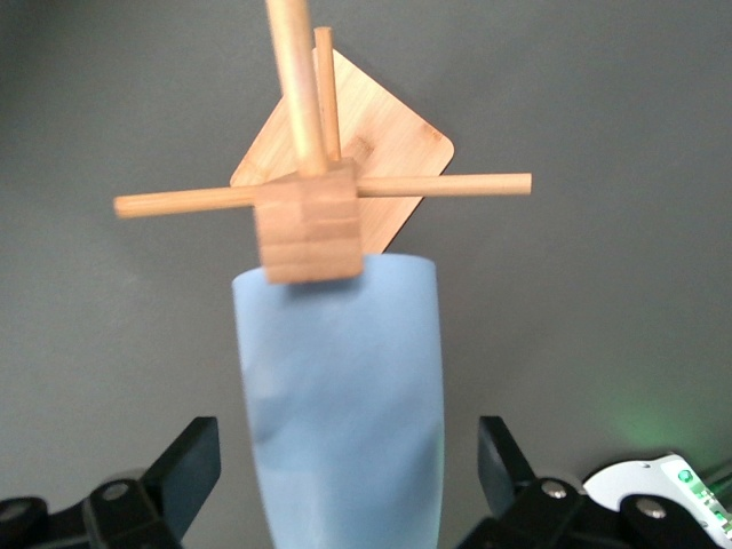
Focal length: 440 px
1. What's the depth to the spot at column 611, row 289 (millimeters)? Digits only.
480
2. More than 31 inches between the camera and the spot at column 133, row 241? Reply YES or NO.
NO.
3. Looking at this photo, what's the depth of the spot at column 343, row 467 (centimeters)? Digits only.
13.5
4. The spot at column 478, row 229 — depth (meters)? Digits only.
0.457
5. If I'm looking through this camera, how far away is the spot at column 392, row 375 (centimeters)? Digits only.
13.7
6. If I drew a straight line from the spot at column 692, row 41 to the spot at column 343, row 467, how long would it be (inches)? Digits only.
20.0
